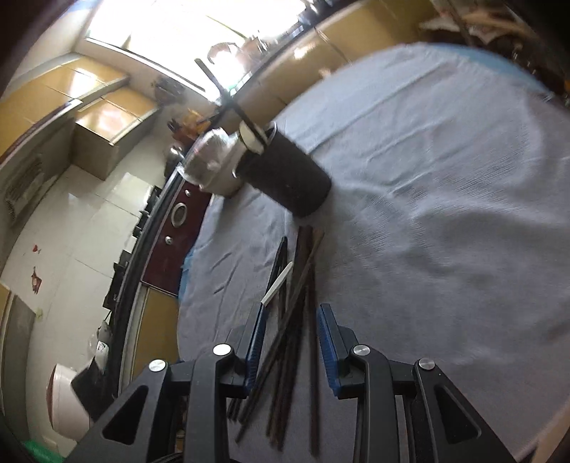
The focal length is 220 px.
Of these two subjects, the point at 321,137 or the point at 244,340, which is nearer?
the point at 244,340

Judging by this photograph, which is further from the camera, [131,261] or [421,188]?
[131,261]

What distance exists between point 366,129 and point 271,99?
3.167 ft

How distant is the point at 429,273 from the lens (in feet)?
0.45

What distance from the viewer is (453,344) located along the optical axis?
103 millimetres

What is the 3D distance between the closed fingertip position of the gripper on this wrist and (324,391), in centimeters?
9.2

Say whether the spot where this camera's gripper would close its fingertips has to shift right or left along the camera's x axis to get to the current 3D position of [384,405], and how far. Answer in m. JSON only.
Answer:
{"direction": "right", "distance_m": 0.027}

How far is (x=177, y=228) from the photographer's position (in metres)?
0.70

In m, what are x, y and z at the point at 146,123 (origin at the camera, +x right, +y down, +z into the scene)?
(-1.100, -0.991, 1.218)

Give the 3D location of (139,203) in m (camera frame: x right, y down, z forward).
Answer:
(-0.988, -0.320, 1.184)

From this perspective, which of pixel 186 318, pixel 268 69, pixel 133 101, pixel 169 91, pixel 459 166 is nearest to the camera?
pixel 459 166

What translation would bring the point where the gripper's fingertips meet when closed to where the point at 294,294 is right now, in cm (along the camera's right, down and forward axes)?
(0.5, 0.9, 9.9)

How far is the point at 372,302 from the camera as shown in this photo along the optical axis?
0.539 feet

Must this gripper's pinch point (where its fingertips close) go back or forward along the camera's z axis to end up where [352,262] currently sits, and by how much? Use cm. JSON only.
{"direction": "forward", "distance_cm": 6.7}

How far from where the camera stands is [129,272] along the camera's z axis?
526 millimetres

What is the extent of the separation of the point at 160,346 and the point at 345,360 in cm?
59.4

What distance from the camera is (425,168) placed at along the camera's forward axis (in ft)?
0.55

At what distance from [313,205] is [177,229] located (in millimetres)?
601

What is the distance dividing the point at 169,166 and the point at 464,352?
1706 millimetres

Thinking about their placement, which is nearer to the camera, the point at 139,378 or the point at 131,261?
the point at 139,378

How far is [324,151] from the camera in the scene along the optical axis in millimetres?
314

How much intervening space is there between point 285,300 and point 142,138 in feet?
6.39

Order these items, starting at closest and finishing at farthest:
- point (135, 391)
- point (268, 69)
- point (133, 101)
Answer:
1. point (135, 391)
2. point (268, 69)
3. point (133, 101)

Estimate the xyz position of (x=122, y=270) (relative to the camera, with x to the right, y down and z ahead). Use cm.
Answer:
(-62.4, 7.2, 64.4)

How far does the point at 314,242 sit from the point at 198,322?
0.30 meters

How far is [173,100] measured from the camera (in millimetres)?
1281

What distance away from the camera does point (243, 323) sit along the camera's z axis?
287mm
